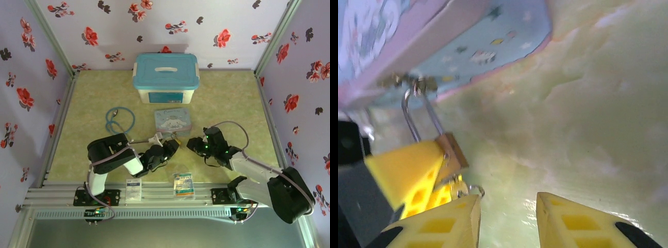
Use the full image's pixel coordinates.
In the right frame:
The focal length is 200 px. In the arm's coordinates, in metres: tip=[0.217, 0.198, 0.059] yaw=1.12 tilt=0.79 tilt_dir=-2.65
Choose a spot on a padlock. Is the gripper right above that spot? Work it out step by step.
Padlock: at (450, 154)
Spot straight below the gripper: (554, 179)
Error right in the picture ~ -0.043 m
Error up in the picture ~ 0.019 m
Picture right, in the arm's axes = (cos(yaw), sin(yaw)) = (cos(1.12), sin(1.12)) = (0.436, 0.900)
Picture up, in the arm's axes = (-sin(yaw), cos(yaw)) = (-0.900, 0.436)
Move = error right * picture right + error up * picture up = -0.043 * (0.436, 0.900) + 0.019 * (-0.900, 0.436) = (-0.036, -0.030) m
Target = tip + move = (0.217, 0.198) + (-0.036, -0.030) = (0.181, 0.168) m
Length of the move = sqrt((-0.036)**2 + (-0.030)**2) = 0.047 m
Lined up (within 0.02 m)? 0.047 >= 0.02, so no
